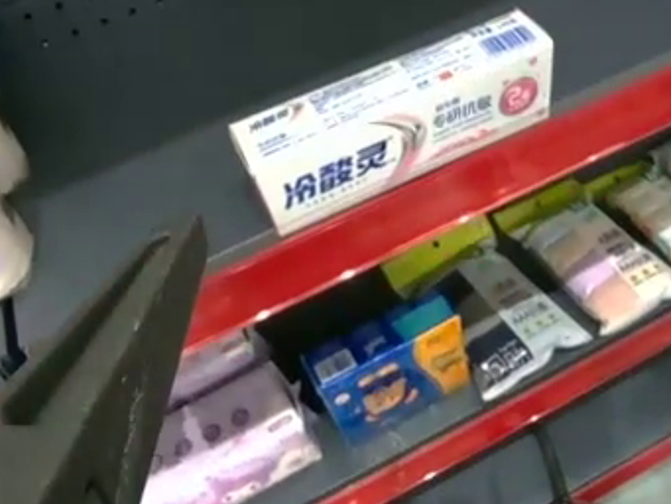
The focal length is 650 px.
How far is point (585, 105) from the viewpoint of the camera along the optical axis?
1.358 feet

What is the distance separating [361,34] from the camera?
51.4 centimetres

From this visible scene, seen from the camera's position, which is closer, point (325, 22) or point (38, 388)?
point (38, 388)

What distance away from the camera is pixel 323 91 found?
381 mm

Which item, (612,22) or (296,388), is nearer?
(612,22)

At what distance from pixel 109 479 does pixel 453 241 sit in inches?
30.96

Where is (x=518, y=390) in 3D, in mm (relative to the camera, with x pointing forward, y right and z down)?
(728, 216, 164)

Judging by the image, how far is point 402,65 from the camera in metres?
0.377

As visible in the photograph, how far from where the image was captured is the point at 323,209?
1.289 feet

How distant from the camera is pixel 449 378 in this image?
2.383ft

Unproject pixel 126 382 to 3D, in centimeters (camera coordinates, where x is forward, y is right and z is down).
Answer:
(9.7, -3.0, 1.9)

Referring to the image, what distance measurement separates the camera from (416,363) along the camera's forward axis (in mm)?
675

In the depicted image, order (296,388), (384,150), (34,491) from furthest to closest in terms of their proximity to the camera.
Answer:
(296,388) → (384,150) → (34,491)

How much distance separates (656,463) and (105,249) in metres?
1.045

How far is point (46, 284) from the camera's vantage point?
42.1 cm

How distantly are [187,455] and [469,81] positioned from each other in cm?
50.4

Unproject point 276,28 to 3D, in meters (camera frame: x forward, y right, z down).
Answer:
(0.544, -0.048, -0.186)

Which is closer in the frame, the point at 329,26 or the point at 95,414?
the point at 95,414

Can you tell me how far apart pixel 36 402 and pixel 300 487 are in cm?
68.7

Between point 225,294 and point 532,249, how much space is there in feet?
1.805

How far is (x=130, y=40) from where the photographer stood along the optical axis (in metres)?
0.584

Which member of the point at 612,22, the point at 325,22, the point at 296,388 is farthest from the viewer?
the point at 296,388

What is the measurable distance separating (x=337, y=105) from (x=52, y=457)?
313 mm
